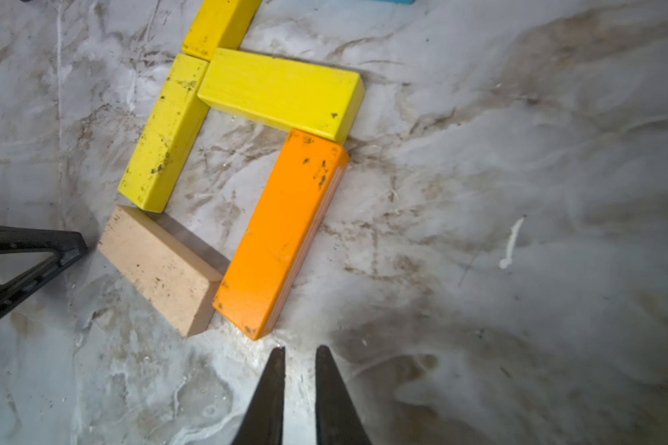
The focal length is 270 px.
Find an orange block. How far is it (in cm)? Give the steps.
Pixel: (253, 290)
Edge pixels: (237, 326), (322, 139)
Size in pixels = sqrt((322 - 237)^2 + (326 - 139)^2) = 205 px
True size: about 8.5 cm
Distance = focal length * true size / size in pixels = 270 * 8.5 / 205 = 11.2 cm
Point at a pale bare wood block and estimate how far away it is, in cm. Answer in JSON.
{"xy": [178, 282], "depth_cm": 13.6}
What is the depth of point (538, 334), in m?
0.090
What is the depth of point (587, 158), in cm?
9.3
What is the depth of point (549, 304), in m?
0.090
